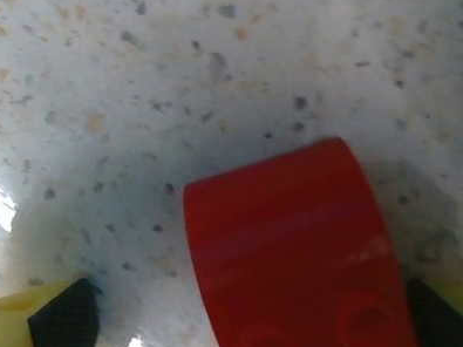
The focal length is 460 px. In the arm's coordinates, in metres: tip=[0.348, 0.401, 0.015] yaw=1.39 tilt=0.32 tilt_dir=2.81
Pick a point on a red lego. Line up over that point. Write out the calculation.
Red lego: at (299, 260)
Going straight down, the gripper lands at: (246, 302)
Error right in the image ≈ 0.007 m
Error up in the image ≈ 0.017 m
Image right, in the arm's axes = (cos(yaw), sin(yaw)) = (cos(1.39), sin(1.39)) = (0.180, 0.984)
Image up, in the arm's axes = (-sin(yaw), cos(yaw)) = (-0.984, 0.180)
Move = error right · image right + error up · image up = 0.007 · (0.180, 0.984) + 0.017 · (-0.984, 0.180) = (-0.015, 0.010) m
Goal = tip + move = (0.348, 0.401) + (-0.015, 0.010) = (0.333, 0.411) m
Distance to move = √((-0.015)² + 0.010²) = 0.018 m
Lined up before moving (within 0.02 m)? 0.018 < 0.02, so yes
